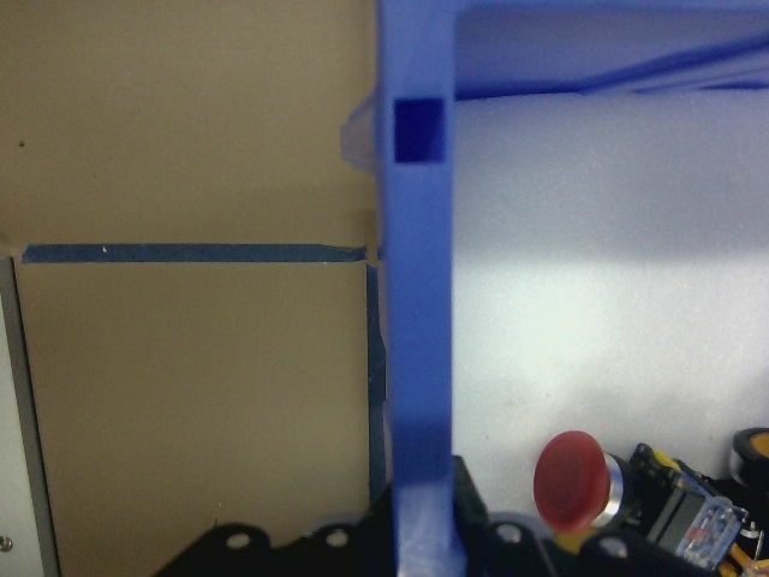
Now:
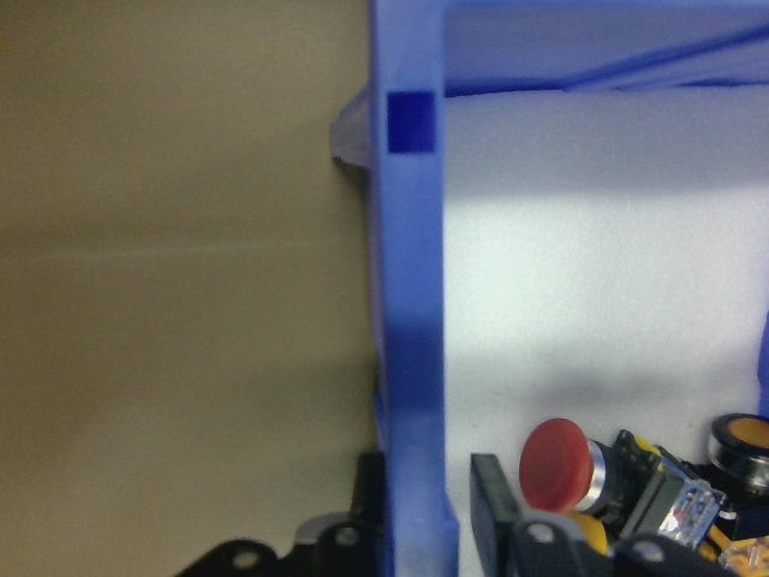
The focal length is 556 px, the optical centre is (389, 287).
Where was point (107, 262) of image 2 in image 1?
out of view
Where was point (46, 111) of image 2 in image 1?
out of view
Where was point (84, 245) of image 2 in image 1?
out of view
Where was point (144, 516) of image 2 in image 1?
[136, 40]
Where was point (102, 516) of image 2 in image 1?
[98, 34]
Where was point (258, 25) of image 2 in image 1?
out of view
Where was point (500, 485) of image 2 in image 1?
on the gripper
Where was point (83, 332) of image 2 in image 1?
out of view
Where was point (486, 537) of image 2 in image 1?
on the gripper
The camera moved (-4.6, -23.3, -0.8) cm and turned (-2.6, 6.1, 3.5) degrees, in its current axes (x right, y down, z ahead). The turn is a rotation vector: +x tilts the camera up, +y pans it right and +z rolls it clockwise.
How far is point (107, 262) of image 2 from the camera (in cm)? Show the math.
In image 1: out of view, so can't triangulate
Estimated depth ~ 22.9 cm
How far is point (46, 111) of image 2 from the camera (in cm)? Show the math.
In image 1: out of view, so can't triangulate
Estimated depth ~ 21.1 cm
